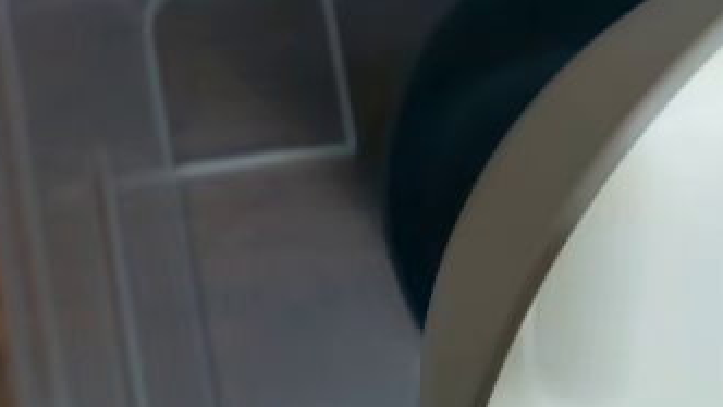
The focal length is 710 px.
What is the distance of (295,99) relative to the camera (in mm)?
277

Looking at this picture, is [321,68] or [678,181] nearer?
[678,181]

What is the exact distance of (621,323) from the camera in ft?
0.479

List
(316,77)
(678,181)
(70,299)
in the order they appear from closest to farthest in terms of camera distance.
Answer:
(678,181) → (70,299) → (316,77)

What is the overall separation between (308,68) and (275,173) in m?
0.043

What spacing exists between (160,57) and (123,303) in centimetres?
9.2

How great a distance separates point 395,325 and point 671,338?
0.449ft

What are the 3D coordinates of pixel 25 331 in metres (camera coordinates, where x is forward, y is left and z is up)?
(0.255, 0.117, -0.045)

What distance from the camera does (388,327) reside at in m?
0.272

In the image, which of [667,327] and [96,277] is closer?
[667,327]

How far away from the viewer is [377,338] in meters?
0.271

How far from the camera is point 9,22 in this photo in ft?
0.876

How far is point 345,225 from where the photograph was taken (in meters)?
0.274

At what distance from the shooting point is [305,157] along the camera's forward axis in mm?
275

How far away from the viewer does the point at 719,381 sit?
6.00 inches

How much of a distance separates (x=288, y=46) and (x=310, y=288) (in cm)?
9.3

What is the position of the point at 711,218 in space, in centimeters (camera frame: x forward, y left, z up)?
(14.1, -7.3, -0.3)

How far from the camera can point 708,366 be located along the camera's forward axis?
0.495 feet

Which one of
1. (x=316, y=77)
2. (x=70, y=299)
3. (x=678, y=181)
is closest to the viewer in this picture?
(x=678, y=181)

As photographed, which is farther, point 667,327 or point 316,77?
point 316,77

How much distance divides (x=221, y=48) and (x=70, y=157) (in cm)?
6.7

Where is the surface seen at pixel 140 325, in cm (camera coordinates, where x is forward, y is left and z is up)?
(26.1, 7.9, -4.4)

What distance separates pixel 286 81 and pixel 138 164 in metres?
0.063
